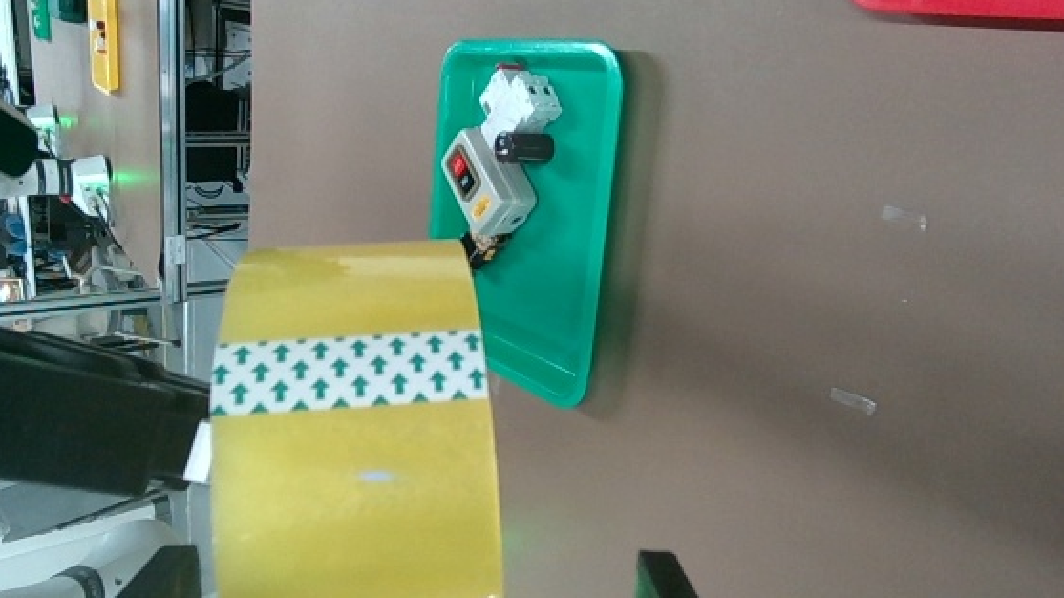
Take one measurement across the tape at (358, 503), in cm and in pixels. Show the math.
Physical size: about 5.2 cm
Edges: (212, 498), (498, 482)
Size in the image = sqrt((498 - 212)^2 + (498 - 482)^2) = 286 px
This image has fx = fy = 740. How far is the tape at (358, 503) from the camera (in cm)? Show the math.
Depth = focal length * physical size / size in the image = 740 * 5.2 / 286 = 13.5 cm
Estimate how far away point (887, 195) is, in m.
0.47
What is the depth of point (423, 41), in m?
0.88
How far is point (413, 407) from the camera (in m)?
0.14
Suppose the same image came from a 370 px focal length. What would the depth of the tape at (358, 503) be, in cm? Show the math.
Depth = focal length * physical size / size in the image = 370 * 5.2 / 286 = 6.7 cm
